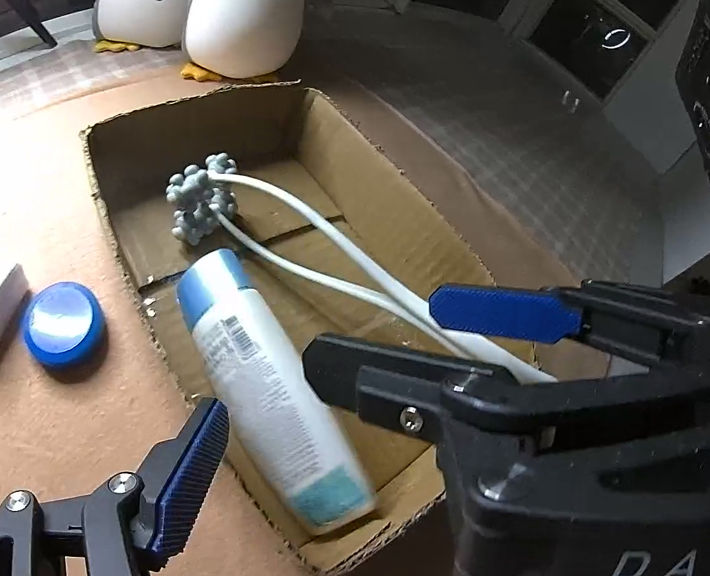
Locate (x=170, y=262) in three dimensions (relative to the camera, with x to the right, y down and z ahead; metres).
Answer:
(-0.110, -0.016, 0.216)

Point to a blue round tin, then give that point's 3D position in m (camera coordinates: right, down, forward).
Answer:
(62, 325), at (-0.153, 0.018, 0.164)

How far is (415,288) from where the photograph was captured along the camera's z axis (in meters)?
0.26

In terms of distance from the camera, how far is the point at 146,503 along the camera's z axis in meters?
0.07

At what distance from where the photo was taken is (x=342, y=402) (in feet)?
0.32

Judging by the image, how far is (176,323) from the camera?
0.657 ft

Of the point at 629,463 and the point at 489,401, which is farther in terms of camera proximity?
the point at 489,401

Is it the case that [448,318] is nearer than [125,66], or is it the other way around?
[448,318]

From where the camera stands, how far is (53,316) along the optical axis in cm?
16.5

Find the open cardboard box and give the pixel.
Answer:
(124, 261)

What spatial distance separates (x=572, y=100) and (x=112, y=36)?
3.687 feet

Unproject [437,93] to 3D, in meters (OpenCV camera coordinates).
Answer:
(0.121, -0.280, 0.509)

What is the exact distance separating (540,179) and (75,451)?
0.57 m

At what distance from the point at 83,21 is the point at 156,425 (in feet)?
1.68

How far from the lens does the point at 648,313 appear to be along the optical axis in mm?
98

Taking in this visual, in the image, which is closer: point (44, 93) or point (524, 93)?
point (44, 93)

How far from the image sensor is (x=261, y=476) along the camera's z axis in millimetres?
170

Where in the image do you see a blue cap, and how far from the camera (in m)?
[214,283], 0.184 m

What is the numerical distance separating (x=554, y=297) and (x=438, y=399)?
0.255ft

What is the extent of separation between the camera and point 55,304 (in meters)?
0.17
